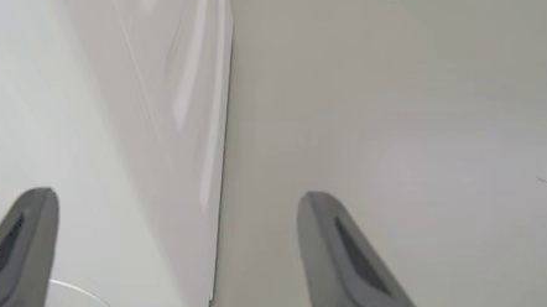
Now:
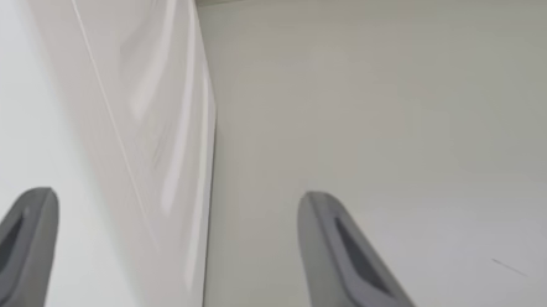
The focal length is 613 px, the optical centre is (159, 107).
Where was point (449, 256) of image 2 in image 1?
[489, 174]
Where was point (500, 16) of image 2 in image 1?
out of view
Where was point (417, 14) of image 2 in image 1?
out of view
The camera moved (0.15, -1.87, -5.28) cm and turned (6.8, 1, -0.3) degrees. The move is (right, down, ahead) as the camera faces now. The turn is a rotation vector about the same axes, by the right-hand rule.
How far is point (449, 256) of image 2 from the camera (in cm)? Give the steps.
Same point in image 1: (489, 174)
Lens distortion: small
With the camera's turn undone = (489, 174) rotated by (-6.8, -1, 0.3) degrees = (481, 250)
Parallax in x = 481 - 449 = 32 px
Pixels from centre = 481 - 159 = 322 px
Depth = (focal length * move right - pixels from centre * move ahead) / parallax = (613 * 0.15 - 322 * (-5.28)) / 32 = (91.95 - (-1700.16)) / 32 = 1792.11 / 32 = 56.0 cm
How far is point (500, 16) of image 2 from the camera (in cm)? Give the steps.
Same point in image 1: out of view, so can't triangulate
Estimated depth ≈ 84.6 cm
